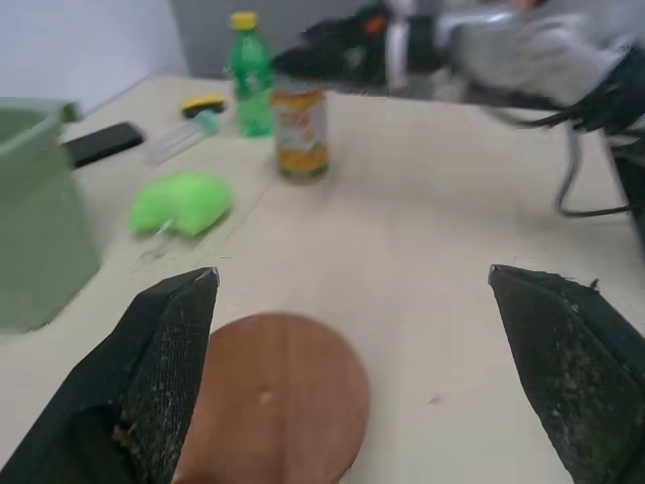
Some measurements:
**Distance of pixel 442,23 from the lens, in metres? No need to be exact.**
It's about 0.32 m away.

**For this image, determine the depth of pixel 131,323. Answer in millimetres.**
About 69 mm.

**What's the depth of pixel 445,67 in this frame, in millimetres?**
That's 329 mm.

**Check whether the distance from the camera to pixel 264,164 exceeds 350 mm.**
Yep.

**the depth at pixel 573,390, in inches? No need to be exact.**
It's roughly 3 in from the lens.

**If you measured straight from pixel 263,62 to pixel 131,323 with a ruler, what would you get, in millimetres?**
It's about 546 mm.

